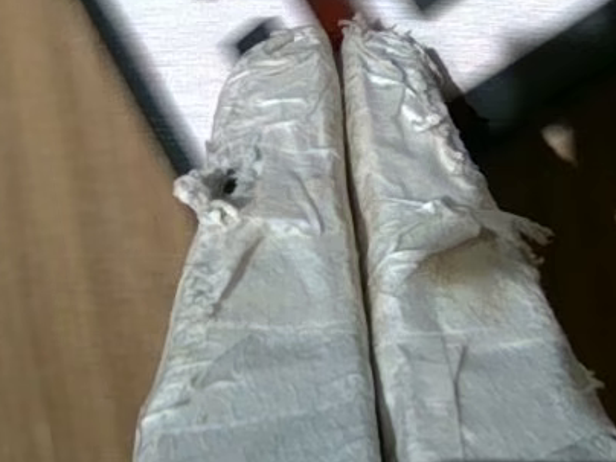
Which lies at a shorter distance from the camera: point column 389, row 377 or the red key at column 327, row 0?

point column 389, row 377

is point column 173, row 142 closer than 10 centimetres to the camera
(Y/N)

N

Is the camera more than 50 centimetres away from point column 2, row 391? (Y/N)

N

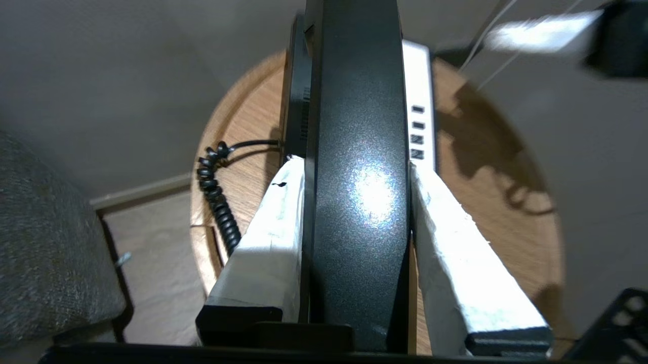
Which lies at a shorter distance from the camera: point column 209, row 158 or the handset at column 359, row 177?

the handset at column 359, row 177

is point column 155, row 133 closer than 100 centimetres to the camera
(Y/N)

Y

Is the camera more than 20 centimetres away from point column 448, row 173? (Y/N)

Y

